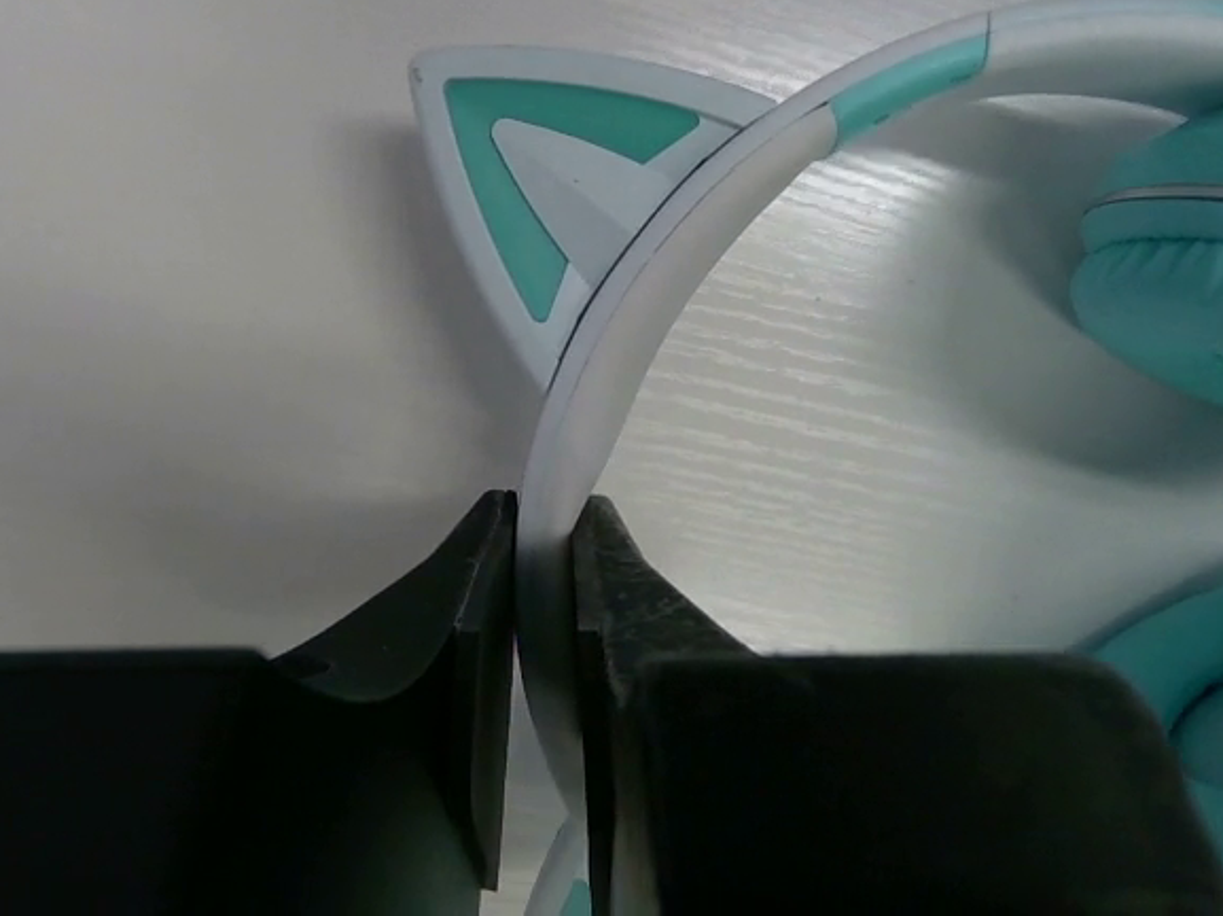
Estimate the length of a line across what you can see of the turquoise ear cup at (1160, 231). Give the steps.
Physical span ≈ 4.0 cm
Opposite edges: (1160, 136), (1160, 380)
Span in the image = 380 − 136 = 244 px
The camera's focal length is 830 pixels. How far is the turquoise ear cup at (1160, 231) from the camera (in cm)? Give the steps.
Distance = focal length × physical span / span in the image = 830 × 4.0 / 244 = 13.6 cm
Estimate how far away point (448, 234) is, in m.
0.150
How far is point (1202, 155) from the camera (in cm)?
12.6
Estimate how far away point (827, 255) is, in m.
0.156
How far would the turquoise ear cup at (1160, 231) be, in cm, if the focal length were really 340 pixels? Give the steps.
Distance = focal length × physical span / span in the image = 340 × 4.0 / 244 = 5.6 cm
